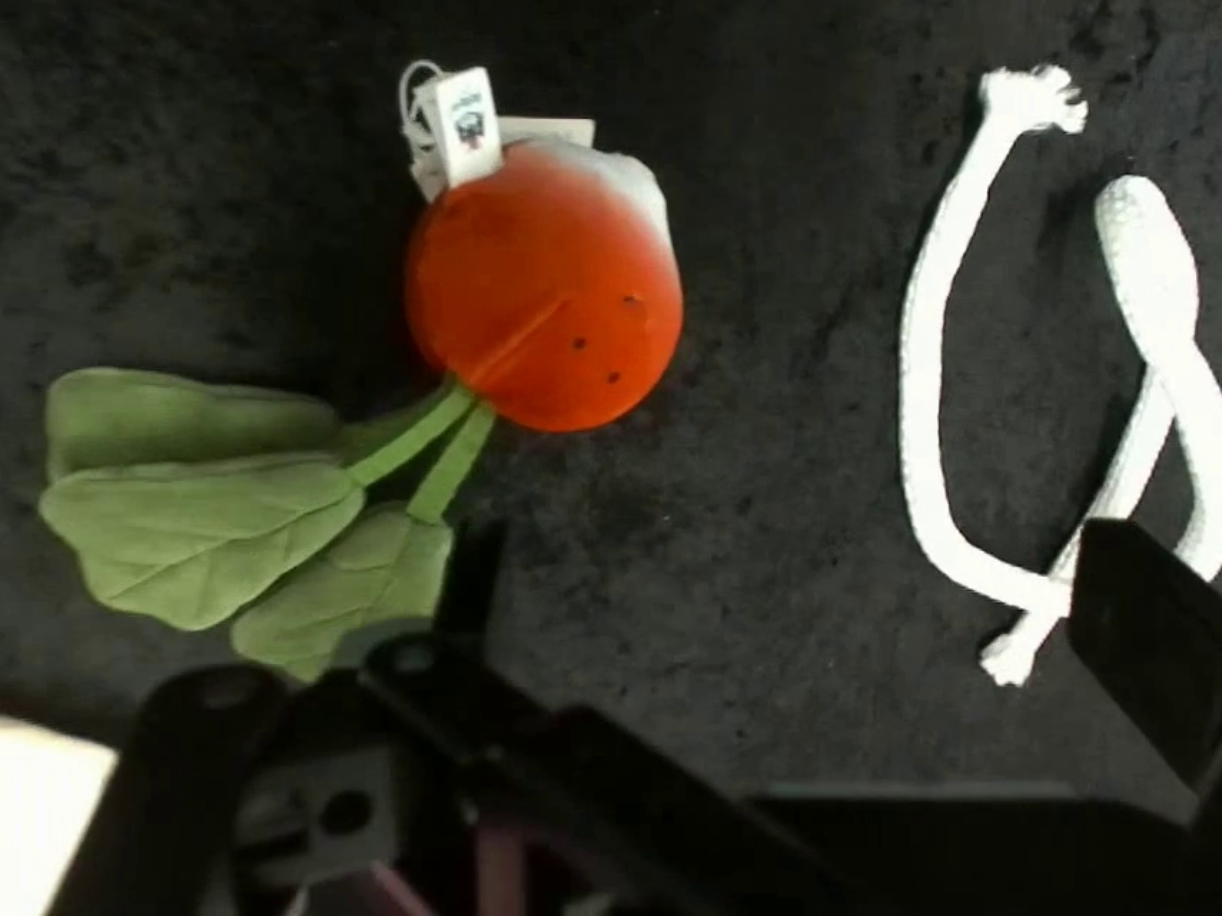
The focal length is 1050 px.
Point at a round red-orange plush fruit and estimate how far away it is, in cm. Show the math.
Pixel: (540, 288)
Edge pixels: (544, 140), (544, 430)
Size in pixels = 430 − 140 = 290 px
Actual size ≈ 7.6 cm
Depth = focal length × actual size / size in pixels = 1050 × 7.6 / 290 = 27.5 cm
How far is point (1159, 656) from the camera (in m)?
0.14
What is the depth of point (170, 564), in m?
0.29
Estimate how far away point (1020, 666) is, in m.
0.43
